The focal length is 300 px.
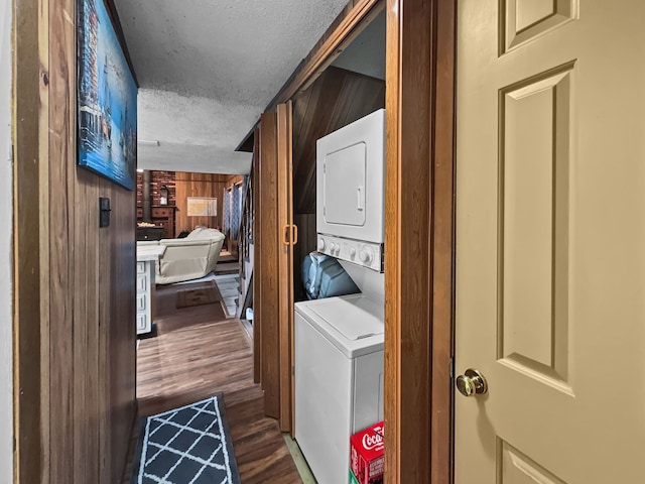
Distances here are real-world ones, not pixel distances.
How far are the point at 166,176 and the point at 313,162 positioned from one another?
8519 mm

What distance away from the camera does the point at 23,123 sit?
54cm

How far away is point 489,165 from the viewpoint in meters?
0.74

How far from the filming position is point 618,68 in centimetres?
52

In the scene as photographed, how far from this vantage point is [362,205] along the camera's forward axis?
1270 millimetres

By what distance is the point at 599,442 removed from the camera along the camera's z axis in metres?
0.56

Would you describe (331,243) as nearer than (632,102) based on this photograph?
No

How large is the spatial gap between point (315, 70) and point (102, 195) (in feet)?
3.58

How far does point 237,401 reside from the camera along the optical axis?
7.48ft

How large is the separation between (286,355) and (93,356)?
1.09 m

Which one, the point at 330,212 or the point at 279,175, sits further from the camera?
the point at 279,175

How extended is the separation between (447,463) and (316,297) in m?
1.29

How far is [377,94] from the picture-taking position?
203 centimetres

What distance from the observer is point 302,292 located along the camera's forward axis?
7.93ft

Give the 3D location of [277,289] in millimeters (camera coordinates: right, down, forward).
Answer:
(-300, 320, 1989)

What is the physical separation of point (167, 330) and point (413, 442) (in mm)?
3520

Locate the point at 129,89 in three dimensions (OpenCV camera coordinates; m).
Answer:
(-0.95, -0.75, 1.46)

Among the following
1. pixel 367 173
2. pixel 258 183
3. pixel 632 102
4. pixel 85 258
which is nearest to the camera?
pixel 632 102

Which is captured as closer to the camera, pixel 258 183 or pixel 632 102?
pixel 632 102

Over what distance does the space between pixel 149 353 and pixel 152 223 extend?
7.05m

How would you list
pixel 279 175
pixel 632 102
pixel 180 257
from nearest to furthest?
pixel 632 102, pixel 279 175, pixel 180 257

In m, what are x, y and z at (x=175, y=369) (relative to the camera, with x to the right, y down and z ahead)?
(-1.35, 1.18, 2.75)

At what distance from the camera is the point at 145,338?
11.2 ft
